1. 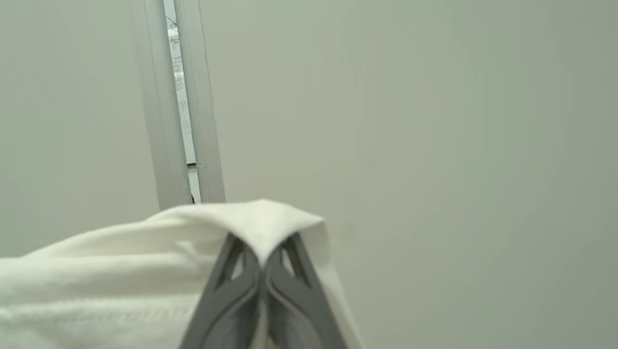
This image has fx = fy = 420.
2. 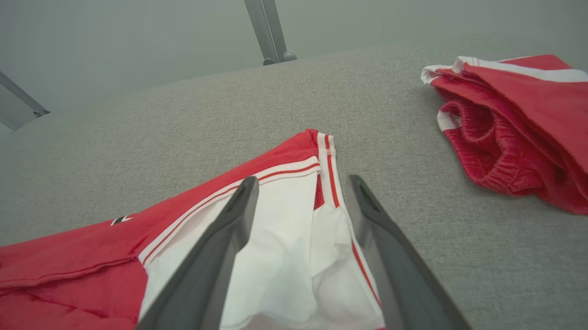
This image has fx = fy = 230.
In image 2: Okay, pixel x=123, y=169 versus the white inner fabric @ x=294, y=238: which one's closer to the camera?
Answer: In the comparison between pixel x=123, y=169 and the white inner fabric @ x=294, y=238, the closer to the camera is the white inner fabric @ x=294, y=238.
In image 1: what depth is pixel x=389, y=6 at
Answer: The image puts pixel x=389, y=6 at a depth of 42.0cm.
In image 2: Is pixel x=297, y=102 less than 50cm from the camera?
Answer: yep
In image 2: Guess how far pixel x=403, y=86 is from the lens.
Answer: The distance from the camera to pixel x=403, y=86 is 24.7cm.
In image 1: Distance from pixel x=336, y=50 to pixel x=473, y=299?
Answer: A straight line from pixel x=473, y=299 to pixel x=336, y=50 would be 28.2cm long.
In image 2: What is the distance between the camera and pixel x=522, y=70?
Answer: Pixel x=522, y=70 has a depth from the camera of 18.9cm.
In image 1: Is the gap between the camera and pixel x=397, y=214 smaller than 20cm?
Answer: nope
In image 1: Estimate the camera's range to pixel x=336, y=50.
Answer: The distance from the camera to pixel x=336, y=50 is 42.4cm.
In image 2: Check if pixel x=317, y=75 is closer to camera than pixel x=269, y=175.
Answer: nope
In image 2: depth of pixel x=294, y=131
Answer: The distance between the lens and pixel x=294, y=131 is 23.5cm.
